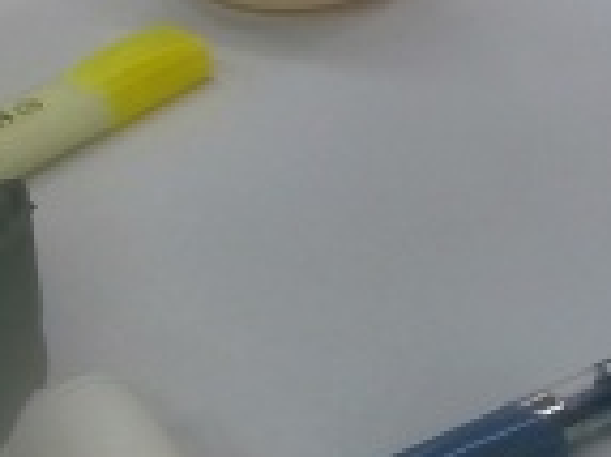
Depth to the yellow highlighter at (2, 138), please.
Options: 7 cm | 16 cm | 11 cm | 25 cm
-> 25 cm
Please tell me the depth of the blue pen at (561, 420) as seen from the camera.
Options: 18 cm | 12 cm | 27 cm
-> 18 cm
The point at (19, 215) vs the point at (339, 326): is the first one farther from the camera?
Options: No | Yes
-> No
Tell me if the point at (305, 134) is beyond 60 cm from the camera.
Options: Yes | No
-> No
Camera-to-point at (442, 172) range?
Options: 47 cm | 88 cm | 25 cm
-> 25 cm
